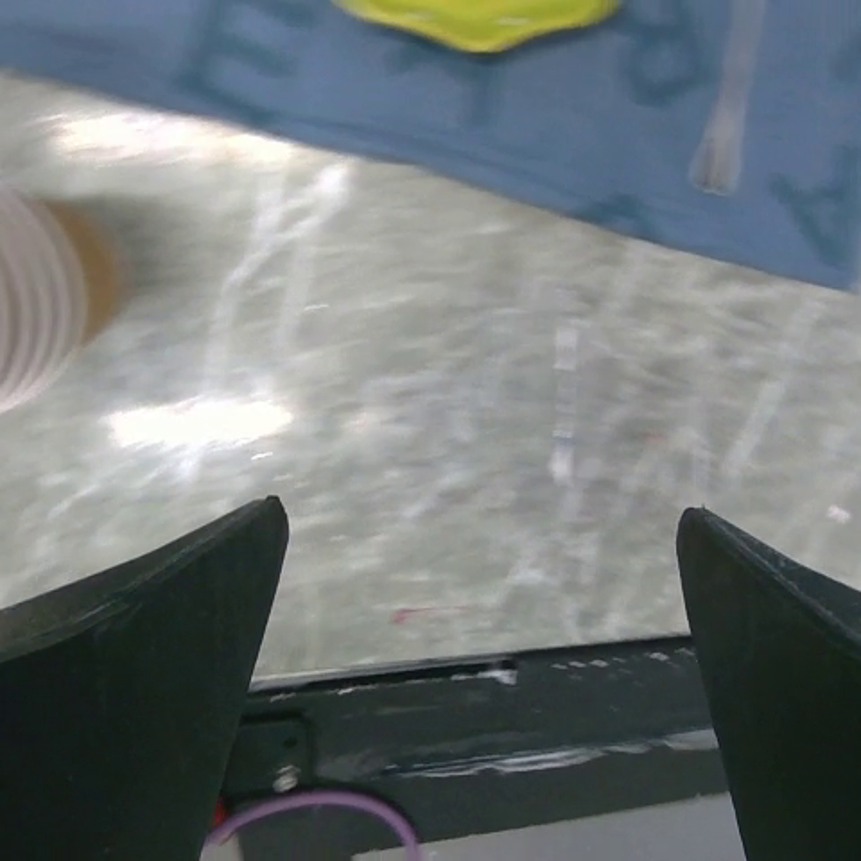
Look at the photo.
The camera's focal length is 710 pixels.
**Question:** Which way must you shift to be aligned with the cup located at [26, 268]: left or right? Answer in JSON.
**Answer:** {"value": "left"}

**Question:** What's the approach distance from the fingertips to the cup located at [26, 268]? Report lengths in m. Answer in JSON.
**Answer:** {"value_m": 0.090}

